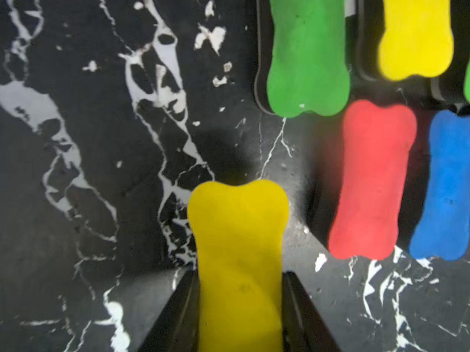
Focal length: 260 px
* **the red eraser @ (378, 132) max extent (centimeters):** 7
